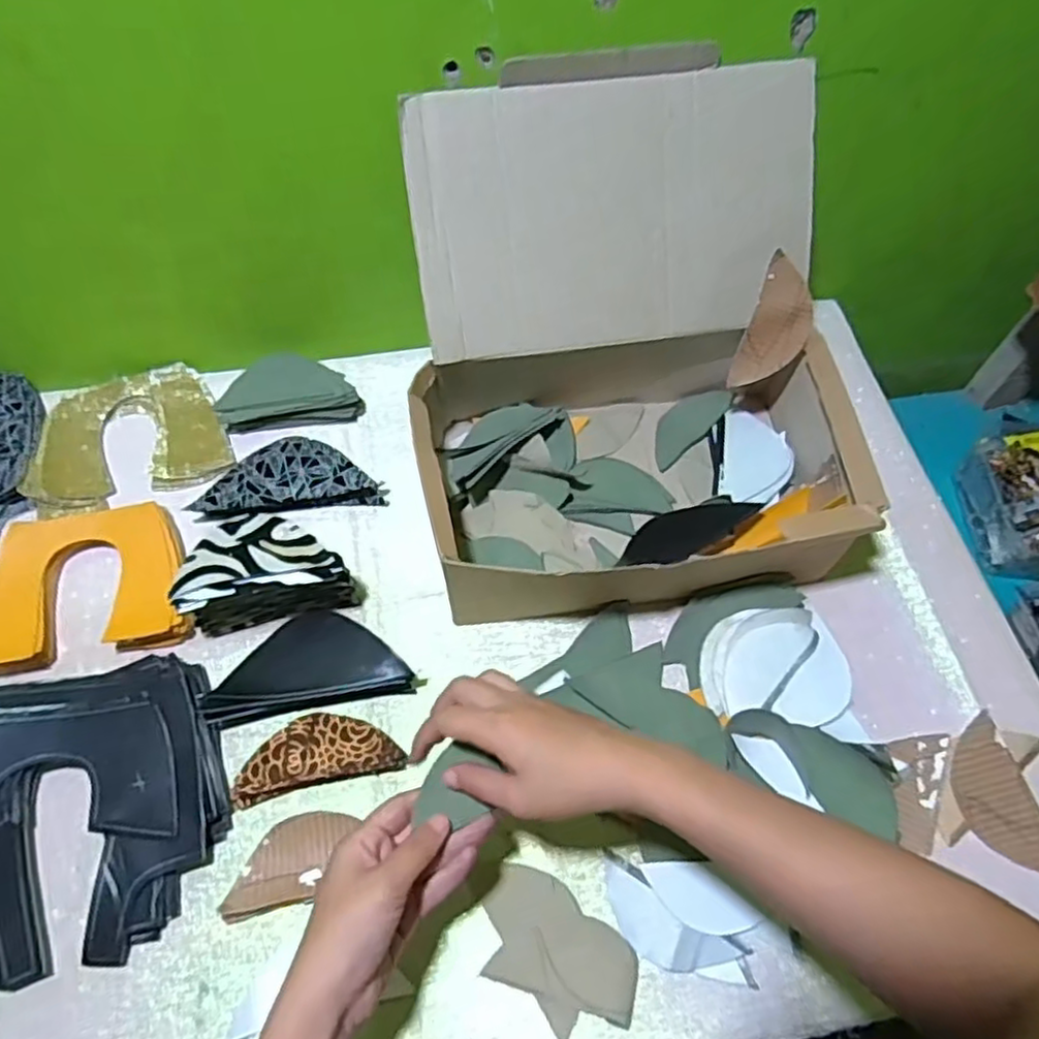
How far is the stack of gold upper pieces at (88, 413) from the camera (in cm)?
65.4
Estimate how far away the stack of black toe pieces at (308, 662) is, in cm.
54.6
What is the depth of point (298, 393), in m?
0.659
